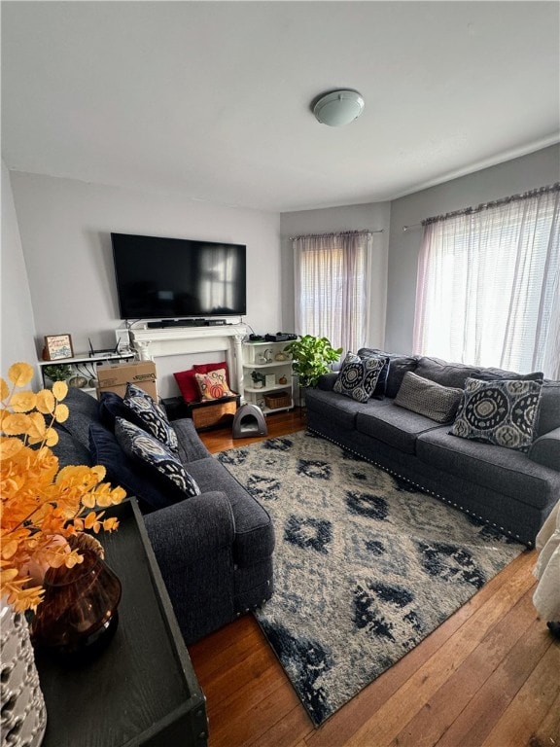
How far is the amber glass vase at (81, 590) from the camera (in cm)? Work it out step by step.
Opposite edges: (95, 537), (58, 660)
Physical span ≈ 26.2 cm
Apparent span = √((95 - 58)² + (660 - 537)²) = 128 px
Focal length ≈ 310 px
Depth = focal length × physical span / apparent span = 310 × 26.2 / 128 = 63.5 cm
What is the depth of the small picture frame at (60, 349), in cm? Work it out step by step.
Opposite edges: (42, 351), (73, 351)
Physical span ≈ 27.3 cm
Apparent span = 73 - 42 = 31 px
Depth = focal length × physical span / apparent span = 310 × 27.3 / 31 = 273.0 cm
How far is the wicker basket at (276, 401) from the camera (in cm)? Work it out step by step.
Opposite edges: (264, 403), (291, 398)
Physical span ≈ 34.8 cm
Apparent span = √((291 - 264)² + (403 - 398)²) = 27 px
Depth = focal length × physical span / apparent span = 310 × 34.8 / 27 = 399.6 cm
